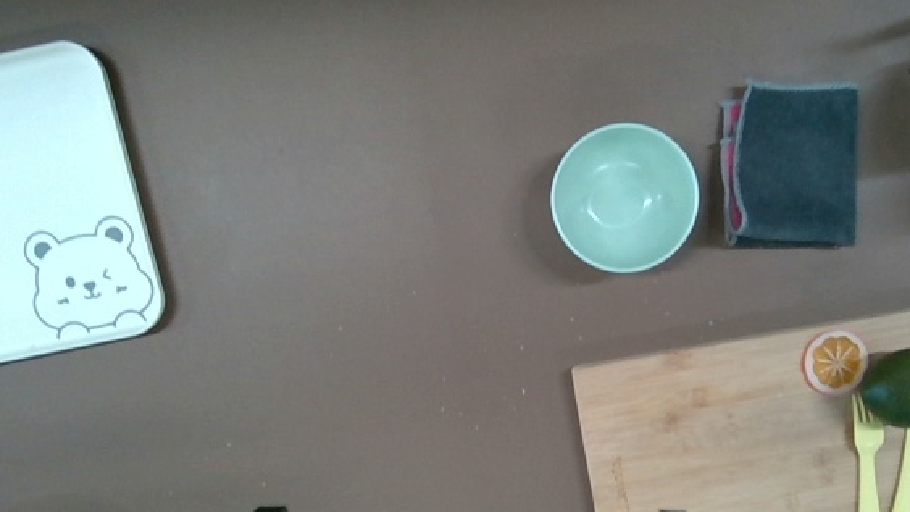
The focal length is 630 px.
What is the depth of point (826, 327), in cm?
55.6
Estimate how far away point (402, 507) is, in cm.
59.8
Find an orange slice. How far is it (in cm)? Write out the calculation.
Pixel: (836, 356)
Edges: (804, 363), (867, 363)
Apparent size = 867 - 804 = 63 px
Physical size ≈ 5.6 cm
Depth = focal length · physical size / apparent size = 630 · 5.6 / 63 = 56.0 cm
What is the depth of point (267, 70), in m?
0.558
